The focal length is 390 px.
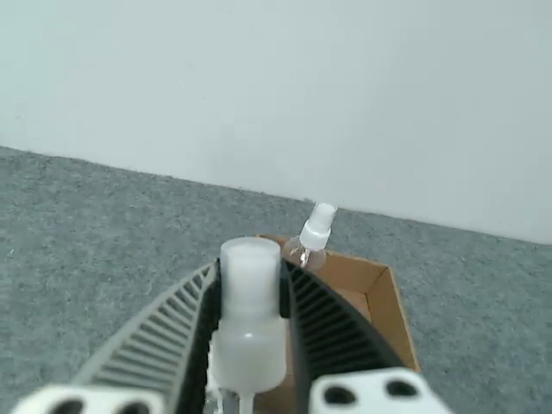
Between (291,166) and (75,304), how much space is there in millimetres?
349

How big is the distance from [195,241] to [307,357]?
39.6 cm

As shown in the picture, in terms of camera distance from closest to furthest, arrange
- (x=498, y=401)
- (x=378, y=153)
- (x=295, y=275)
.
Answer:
(x=295, y=275) < (x=498, y=401) < (x=378, y=153)

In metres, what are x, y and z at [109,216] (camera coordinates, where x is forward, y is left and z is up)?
(0.460, 0.196, -0.007)

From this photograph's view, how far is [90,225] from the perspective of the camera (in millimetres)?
443

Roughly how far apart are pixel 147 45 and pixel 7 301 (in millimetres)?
315

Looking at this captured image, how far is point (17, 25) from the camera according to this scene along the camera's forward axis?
0.450 m

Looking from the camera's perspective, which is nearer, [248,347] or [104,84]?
[248,347]

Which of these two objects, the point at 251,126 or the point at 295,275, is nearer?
the point at 295,275

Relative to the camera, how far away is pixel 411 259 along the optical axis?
1.772ft

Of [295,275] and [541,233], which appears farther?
[541,233]

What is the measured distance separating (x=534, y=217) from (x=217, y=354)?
685 mm

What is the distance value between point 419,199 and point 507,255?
0.496ft

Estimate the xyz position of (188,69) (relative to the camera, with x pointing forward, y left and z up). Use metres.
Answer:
(0.487, 0.108, 0.177)

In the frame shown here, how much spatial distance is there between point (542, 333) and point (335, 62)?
1.425 feet

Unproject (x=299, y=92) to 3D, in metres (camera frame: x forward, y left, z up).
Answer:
(0.511, -0.032, 0.155)

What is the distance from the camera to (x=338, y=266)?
46.0 cm

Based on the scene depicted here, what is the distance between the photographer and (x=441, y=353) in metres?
0.437

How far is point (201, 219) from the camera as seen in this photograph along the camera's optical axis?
505mm

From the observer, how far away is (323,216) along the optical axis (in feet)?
1.156

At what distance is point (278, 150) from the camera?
57.6cm

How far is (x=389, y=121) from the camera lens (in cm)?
53.7

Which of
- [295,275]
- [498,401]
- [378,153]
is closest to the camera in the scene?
[295,275]
